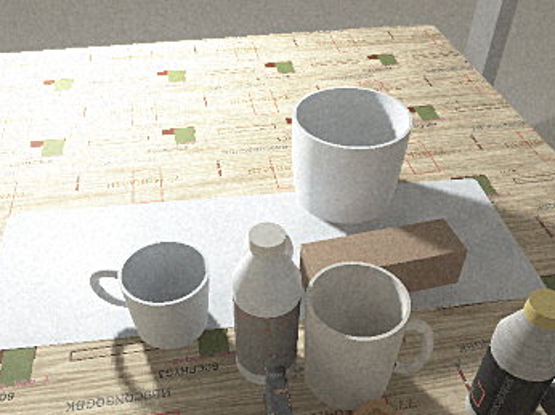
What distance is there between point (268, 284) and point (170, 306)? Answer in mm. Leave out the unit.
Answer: 112
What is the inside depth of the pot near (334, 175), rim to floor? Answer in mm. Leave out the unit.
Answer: 114
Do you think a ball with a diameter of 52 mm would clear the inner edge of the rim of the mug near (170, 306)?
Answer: Yes
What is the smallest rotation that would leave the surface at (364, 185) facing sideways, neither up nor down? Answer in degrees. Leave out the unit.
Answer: 4
